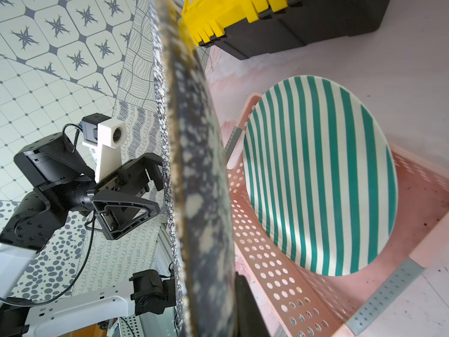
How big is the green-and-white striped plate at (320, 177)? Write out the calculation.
True size ≈ 23.1 cm
Edges: (304, 76), (336, 275)
Size in pixels = √((336 - 304)² + (275 - 76)²) = 202 px
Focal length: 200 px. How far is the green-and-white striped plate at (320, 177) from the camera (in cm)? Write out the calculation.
Depth = focal length × true size / size in pixels = 200 × 23.1 / 202 = 22.9 cm
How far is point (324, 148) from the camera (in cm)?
23.6
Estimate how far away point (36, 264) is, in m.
0.631
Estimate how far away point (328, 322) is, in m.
0.250
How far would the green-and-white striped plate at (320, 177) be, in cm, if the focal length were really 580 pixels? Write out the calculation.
Depth = focal length × true size / size in pixels = 580 × 23.1 / 202 = 66.3 cm
